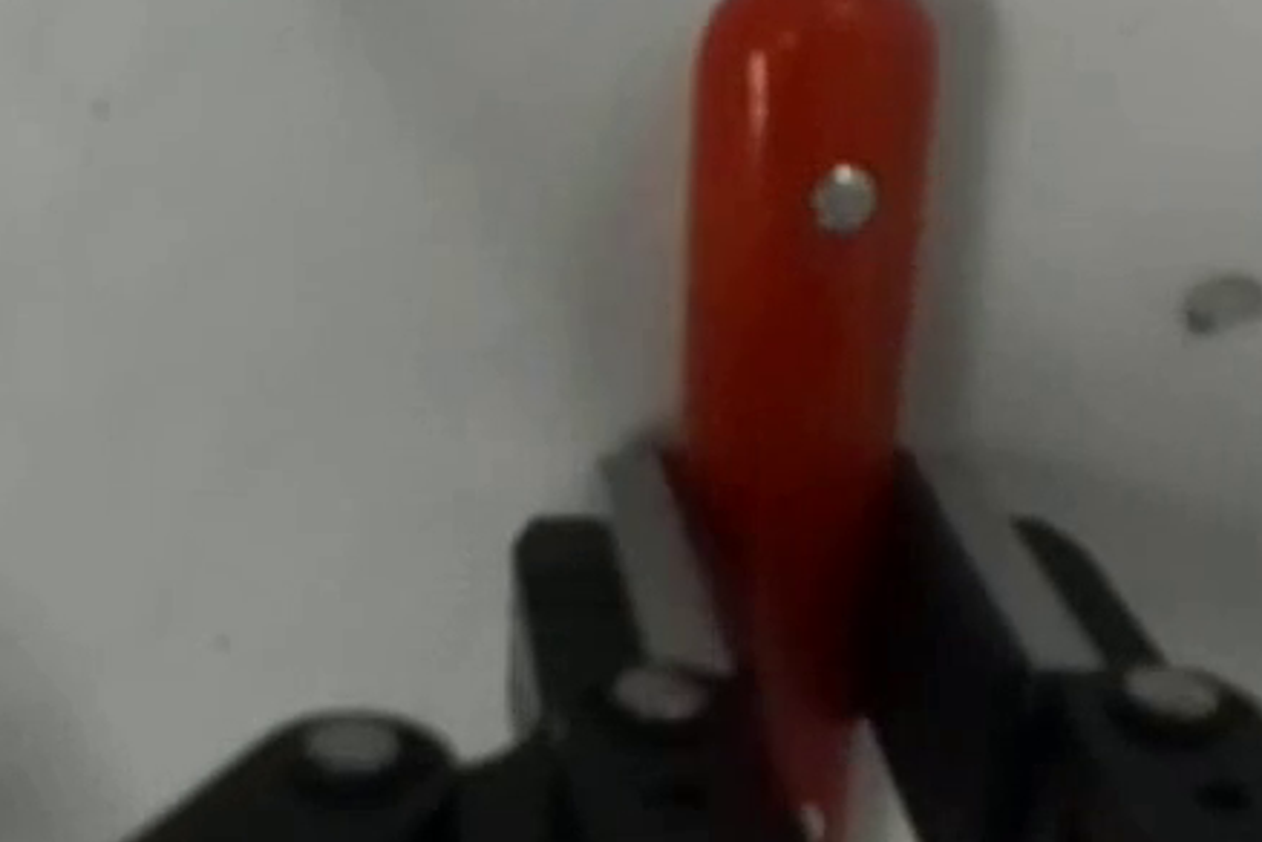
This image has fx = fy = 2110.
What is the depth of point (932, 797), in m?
0.160
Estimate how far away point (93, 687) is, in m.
0.183
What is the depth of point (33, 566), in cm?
18.0
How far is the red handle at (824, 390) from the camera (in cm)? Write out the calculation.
Real size ≈ 1.7 cm
Edges: (683, 382), (904, 396)
Size in the image = √((904 - 683)² + (396 - 382)²) = 221 px
Distance from the camera = focal length · real size / size in the image = 2110 · 1.7 / 221 = 16.2 cm
